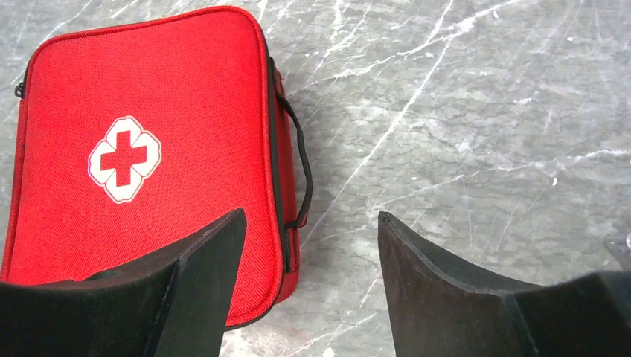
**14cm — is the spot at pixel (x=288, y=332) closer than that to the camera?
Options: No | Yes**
No

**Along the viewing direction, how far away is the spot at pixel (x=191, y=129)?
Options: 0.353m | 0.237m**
0.237m

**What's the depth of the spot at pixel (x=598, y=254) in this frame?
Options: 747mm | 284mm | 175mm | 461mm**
284mm

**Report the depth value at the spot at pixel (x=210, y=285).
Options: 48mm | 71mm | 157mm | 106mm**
106mm

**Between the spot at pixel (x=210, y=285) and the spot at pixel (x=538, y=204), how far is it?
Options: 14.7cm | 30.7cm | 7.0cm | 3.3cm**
30.7cm

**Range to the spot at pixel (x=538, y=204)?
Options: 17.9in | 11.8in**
11.8in

